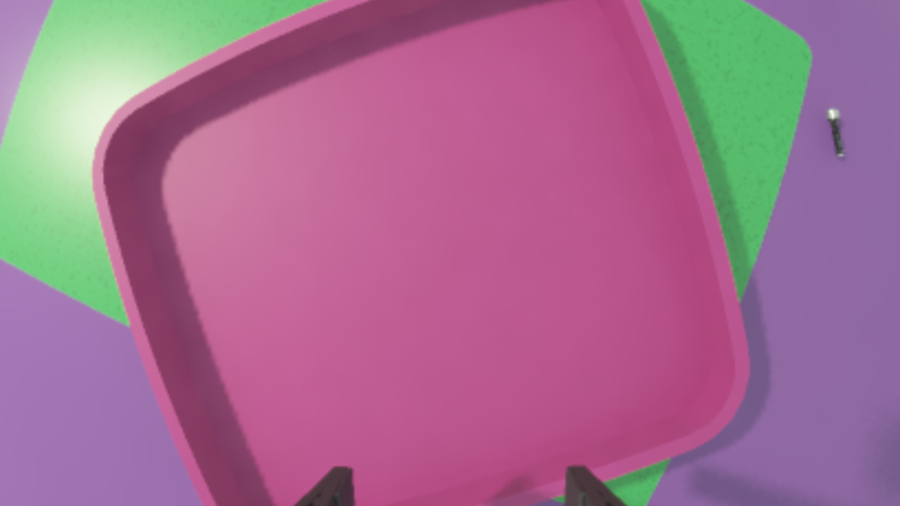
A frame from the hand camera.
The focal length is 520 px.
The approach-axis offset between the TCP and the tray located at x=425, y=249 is 0.069 metres.
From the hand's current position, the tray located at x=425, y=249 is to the left.
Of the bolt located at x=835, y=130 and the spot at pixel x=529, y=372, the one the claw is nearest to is the spot at pixel x=529, y=372.
